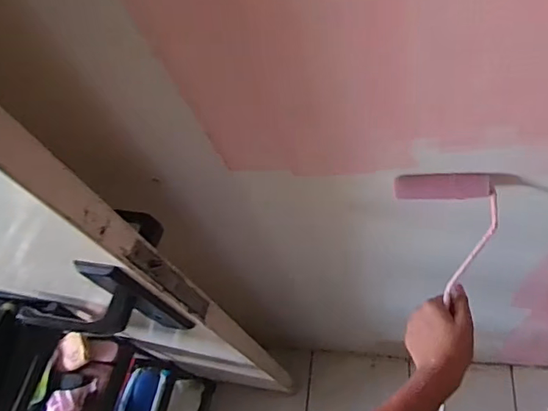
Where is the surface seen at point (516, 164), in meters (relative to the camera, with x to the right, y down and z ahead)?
(0.282, -0.047, 0.509)

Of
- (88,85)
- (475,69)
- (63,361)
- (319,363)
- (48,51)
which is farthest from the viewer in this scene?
(319,363)

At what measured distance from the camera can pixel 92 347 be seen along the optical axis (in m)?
1.055

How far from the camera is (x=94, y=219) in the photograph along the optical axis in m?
0.470

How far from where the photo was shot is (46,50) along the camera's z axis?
520 millimetres

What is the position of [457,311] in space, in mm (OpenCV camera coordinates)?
(226, 128, 563)

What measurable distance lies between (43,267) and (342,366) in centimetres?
100.9

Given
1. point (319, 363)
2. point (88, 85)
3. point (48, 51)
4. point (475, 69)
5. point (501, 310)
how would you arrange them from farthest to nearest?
point (319, 363) > point (501, 310) > point (88, 85) > point (48, 51) > point (475, 69)

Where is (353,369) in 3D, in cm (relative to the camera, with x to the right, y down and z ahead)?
(26.8, 52.4, 155.3)

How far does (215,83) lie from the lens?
502mm

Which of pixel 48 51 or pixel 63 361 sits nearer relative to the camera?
pixel 48 51

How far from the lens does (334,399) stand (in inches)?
60.51

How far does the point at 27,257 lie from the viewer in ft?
2.768

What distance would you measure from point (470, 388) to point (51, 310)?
1.191 metres

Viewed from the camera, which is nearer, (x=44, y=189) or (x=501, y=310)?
(x=44, y=189)

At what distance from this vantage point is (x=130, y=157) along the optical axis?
2.318 feet

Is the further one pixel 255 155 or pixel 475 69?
pixel 255 155

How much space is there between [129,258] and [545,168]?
1.568 feet

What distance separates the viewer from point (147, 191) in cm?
76.3

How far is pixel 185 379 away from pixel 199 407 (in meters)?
0.092

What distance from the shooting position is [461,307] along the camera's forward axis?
56.6 centimetres

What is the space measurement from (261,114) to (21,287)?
0.567m

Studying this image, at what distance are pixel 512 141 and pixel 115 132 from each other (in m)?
0.507
